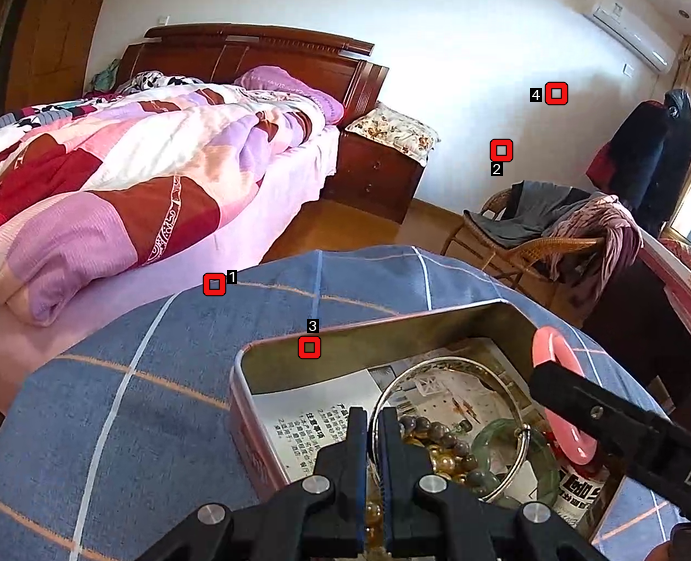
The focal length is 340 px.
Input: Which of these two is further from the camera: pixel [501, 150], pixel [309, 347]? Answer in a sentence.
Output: Between pixel [501, 150] and pixel [309, 347], the greater distance from the camera belongs to pixel [501, 150].
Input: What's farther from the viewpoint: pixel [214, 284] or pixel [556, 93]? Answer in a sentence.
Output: As for pixel [214, 284] and pixel [556, 93], the farther away is pixel [556, 93].
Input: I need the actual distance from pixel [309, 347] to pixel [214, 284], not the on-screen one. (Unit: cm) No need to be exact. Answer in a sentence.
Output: The actual distance between pixel [309, 347] and pixel [214, 284] is close to 10 centimetres.
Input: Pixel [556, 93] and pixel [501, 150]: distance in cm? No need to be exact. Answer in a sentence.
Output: A string stretched from pixel [556, 93] to pixel [501, 150] would measure 65 centimetres.
